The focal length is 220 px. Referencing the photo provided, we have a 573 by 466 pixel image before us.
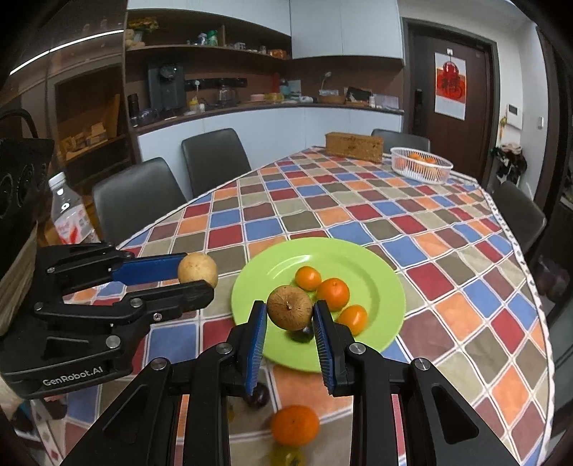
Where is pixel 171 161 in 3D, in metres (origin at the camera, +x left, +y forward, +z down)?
(0.577, 0.907, -0.418)

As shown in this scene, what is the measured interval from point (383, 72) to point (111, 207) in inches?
88.66

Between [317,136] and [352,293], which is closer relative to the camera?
[352,293]

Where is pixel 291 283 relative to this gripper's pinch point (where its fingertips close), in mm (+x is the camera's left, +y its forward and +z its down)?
(-1, 168, 12)

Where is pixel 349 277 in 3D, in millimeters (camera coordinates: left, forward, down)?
(-83, 300, 43)

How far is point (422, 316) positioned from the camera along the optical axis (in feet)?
0.784

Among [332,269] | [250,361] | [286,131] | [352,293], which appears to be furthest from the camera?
[286,131]

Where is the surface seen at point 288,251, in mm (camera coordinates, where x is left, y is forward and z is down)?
(2, 335, 7)

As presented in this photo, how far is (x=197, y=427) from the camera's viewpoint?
0.040 metres

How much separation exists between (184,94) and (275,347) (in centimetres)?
158.7

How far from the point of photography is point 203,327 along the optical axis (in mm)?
246

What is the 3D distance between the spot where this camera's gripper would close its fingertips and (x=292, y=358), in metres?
0.098

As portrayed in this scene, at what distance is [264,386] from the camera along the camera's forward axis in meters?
0.173

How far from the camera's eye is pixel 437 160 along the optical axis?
71.6 cm

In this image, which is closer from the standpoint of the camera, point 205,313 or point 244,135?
point 205,313

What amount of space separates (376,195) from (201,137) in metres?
0.913

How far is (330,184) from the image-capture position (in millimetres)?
607

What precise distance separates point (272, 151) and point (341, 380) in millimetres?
1680

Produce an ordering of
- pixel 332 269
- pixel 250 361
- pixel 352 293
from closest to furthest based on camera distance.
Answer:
1. pixel 250 361
2. pixel 352 293
3. pixel 332 269

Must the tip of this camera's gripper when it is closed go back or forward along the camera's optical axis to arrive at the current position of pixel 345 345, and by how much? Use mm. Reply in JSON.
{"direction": "back", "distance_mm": 48}

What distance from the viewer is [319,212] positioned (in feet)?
1.530

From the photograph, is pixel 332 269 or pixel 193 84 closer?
pixel 332 269

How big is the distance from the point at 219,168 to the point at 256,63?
1411 mm

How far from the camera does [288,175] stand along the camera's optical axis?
0.681m

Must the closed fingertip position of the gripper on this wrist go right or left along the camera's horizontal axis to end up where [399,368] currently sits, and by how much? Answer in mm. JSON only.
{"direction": "right", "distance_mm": 40}

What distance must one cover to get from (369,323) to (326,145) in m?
0.848

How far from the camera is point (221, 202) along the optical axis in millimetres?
538
